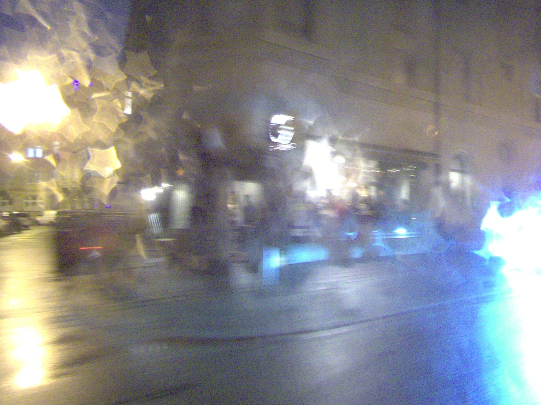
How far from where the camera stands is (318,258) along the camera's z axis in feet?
29.9

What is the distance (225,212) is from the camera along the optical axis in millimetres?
9607

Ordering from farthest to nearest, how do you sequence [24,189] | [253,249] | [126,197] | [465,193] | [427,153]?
[24,189] → [465,193] → [427,153] → [126,197] → [253,249]

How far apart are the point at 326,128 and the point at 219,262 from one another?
4.63 m

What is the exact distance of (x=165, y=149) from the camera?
8184 mm

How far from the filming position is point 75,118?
4428 centimetres

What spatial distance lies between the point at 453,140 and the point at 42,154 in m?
55.4

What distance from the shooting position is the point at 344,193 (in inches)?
526

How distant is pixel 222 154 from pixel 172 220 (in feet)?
16.2

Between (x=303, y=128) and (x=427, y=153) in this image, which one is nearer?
(x=303, y=128)

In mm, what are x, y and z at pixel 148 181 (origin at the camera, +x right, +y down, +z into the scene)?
(-3325, -560, 9282)

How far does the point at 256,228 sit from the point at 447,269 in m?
5.06

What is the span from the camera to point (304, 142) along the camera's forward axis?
28.6 feet

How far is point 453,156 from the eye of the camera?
12700mm

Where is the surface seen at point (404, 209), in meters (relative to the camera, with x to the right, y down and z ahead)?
(4.68, 0.23, 11.43)

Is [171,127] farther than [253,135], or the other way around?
[171,127]

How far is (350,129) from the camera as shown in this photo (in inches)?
386

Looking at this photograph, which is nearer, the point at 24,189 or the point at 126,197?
the point at 126,197

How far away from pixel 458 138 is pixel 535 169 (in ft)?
21.7

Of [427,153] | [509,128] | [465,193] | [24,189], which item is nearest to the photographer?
[427,153]

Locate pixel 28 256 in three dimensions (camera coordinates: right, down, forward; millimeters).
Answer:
(-8136, 1741, 11550)

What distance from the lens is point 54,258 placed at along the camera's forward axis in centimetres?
993

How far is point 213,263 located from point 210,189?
6.26 feet
